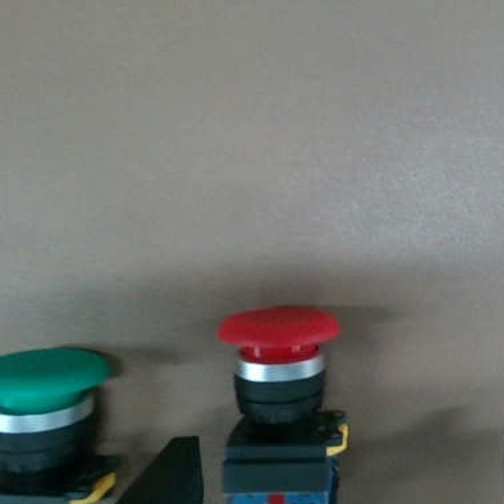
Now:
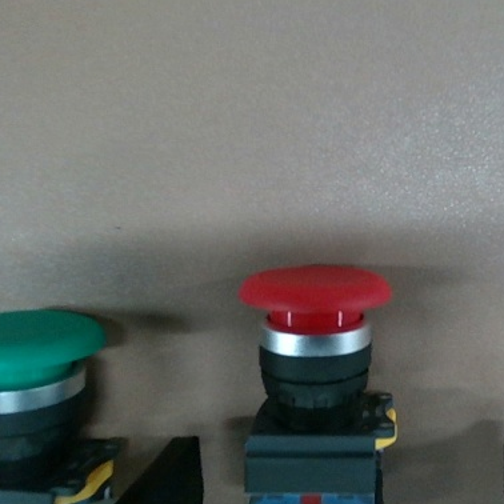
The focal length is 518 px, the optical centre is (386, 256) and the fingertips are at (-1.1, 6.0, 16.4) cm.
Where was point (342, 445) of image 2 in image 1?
[301, 453]
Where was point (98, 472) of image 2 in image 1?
[102, 481]
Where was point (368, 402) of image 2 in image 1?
[325, 418]
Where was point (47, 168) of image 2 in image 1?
[61, 231]
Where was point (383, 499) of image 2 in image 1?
[338, 498]
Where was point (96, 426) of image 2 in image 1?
[101, 443]
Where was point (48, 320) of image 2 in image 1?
[62, 356]
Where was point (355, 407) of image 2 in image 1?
[312, 422]
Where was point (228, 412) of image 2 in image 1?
[211, 429]
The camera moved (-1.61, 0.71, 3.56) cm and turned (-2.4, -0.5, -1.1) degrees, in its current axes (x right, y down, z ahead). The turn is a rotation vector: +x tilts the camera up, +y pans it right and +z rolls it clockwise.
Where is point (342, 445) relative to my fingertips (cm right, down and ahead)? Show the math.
Same point in image 1: (301, 453)
Lens distortion: small
Corrected for the turn = (301, 453) rotated by (2.4, 0.5, 1.1) degrees = (303, 427)
Shift in x = 303 - 342 = -39 px
Pixels from centre = 303 - 386 = -83 px
Depth = (focal length * move right - pixels from centre * move ahead) / shift = (518 * (-1.61) - (-83) * 3.56) / (-39) = (-833.98 - (-295.48)) / (-39) = -538.5 / (-39) = 13.8 cm
Right of the camera = (x - centre x) * depth / focal length = (342 - 386) * 13.8 / 518 = -1.2 cm
Down from the camera = (y - centre y) * depth / focal length = (445 - 256) * 13.8 / 518 = 5.0 cm
Offset = (right, down, depth) - fingertips = (-1.2, 5.0, 13.8) - (-1.1, 6.0, 16.4) = (-0.1, -1.0, -2.6) cm
Between the fingers? maybe
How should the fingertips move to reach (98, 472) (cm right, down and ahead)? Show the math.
Same point in image 1: (102, 481)
Lens distortion: small
Corrected for the turn = (102, 481) rotated by (2.4, 0.5, 1.1) degrees = (109, 449)
Shift in y = 449 - 472 = -23 px
Pixels from centre = 449 - 256 = 193 px
Depth = (focal length * move down - pixels from centre * move ahead) / shift = (518 * 0.71 - 193 * 3.56) / (-23) = (367.78 - 687.08) / (-23) = -319.3 / (-23) = 13.9 cm
Right of the camera: about -7.9 cm
Down from the camera: about 5.9 cm
Offset = (right, down, depth) - fingertips = (-7.9, 5.9, 13.9) - (-1.1, 6.0, 16.4) = (-6.8, -0.1, -2.5) cm
Between the fingers? no
